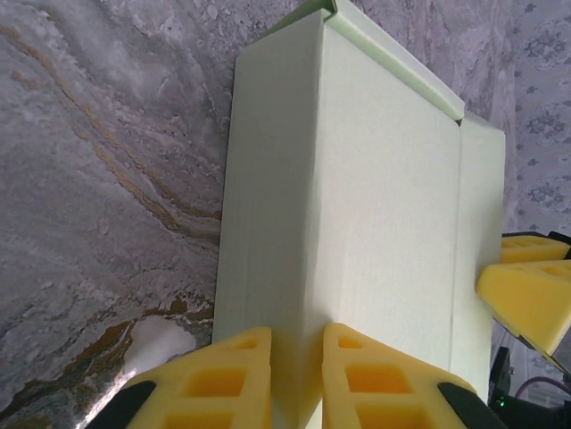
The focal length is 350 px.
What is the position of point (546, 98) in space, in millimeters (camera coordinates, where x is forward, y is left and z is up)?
(517, -383, 173)

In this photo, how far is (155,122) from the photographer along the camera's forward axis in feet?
0.316

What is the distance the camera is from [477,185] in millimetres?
166

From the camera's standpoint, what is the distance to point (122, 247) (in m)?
0.091

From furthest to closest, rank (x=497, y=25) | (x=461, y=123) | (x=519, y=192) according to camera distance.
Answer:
(x=519, y=192), (x=497, y=25), (x=461, y=123)

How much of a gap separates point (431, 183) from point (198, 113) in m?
0.088

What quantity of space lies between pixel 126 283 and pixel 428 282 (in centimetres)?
10.5

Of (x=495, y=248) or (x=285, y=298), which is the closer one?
(x=285, y=298)

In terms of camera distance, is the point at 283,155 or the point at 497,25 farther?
the point at 497,25

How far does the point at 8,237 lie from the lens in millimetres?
73

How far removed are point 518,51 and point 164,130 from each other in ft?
1.989

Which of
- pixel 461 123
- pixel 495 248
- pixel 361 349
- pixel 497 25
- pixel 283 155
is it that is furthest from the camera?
pixel 497 25

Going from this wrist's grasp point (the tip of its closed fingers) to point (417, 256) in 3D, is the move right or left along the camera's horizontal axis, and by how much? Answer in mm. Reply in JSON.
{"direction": "right", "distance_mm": 45}

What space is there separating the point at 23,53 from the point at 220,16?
0.059 meters

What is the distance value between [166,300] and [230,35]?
87mm

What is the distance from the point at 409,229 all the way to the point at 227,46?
3.42 inches

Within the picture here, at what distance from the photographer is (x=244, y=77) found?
0.111 metres

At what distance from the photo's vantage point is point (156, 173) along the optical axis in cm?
9.7

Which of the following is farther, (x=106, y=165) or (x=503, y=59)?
(x=503, y=59)

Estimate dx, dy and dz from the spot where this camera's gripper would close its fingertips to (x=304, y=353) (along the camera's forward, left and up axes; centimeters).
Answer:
(-0.8, -0.2, 0.1)

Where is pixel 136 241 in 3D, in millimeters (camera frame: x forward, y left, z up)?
(93, 41, -7)

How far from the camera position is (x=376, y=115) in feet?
0.348

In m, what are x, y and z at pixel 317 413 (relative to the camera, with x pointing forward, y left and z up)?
(0.087, -0.007, -0.050)

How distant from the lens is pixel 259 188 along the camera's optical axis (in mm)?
101

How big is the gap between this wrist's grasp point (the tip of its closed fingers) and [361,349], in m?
0.023

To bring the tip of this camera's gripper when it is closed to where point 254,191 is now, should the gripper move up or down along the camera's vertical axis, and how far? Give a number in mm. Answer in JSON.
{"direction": "up", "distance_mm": 42}

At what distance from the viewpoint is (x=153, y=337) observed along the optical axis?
3.86 inches
